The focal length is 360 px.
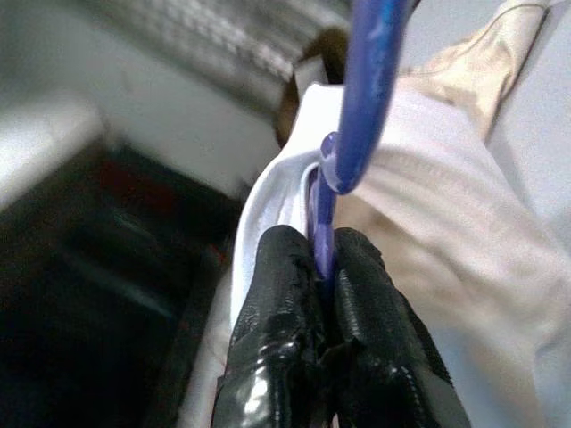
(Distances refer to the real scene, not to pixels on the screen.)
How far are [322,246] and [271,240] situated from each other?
1.1cm

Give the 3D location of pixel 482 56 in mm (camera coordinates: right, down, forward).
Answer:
(192, -150, 350)

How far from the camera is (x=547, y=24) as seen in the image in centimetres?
30.9

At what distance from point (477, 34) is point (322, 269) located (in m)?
0.41

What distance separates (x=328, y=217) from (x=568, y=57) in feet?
0.99

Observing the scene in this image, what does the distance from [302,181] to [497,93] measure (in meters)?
0.28

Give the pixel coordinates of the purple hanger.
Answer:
(362, 97)

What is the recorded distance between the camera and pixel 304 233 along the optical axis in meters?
0.10

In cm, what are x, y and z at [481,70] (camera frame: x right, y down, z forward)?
(18.8, -13.4, 34.4)

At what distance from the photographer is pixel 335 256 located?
0.260 feet

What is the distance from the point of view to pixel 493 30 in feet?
1.11

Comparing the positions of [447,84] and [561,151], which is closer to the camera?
[561,151]

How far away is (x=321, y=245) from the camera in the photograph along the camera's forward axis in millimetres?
80

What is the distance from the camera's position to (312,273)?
0.07 meters

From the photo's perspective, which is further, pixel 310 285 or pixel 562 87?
pixel 562 87

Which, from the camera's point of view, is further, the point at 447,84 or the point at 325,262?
the point at 447,84

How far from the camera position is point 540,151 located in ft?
0.81

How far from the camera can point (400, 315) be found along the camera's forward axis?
65mm
